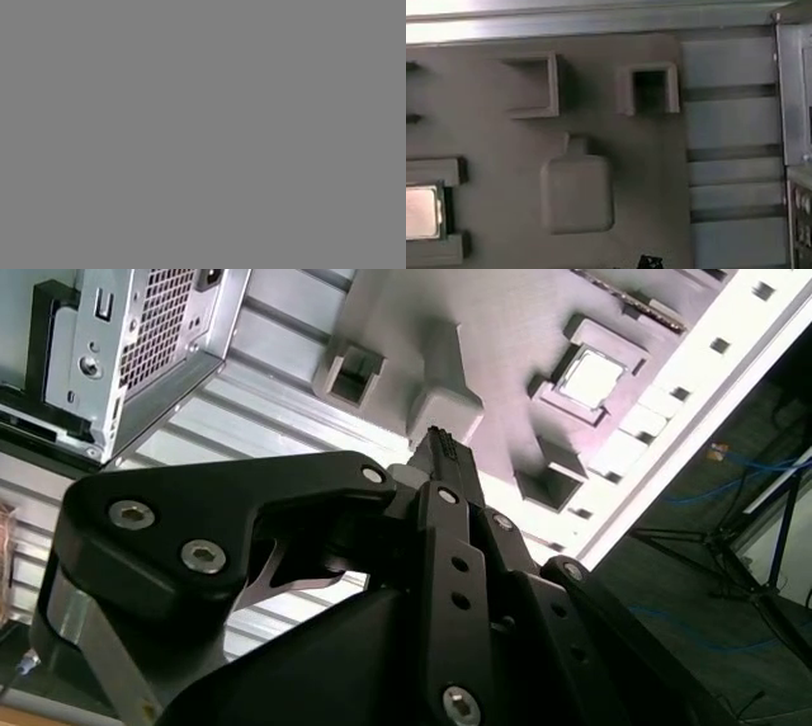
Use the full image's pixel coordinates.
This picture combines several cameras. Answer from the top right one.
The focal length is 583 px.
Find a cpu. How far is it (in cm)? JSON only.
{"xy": [414, 214], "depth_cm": 35.8}
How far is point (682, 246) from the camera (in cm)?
37.5
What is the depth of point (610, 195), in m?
0.237
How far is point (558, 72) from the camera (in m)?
0.350
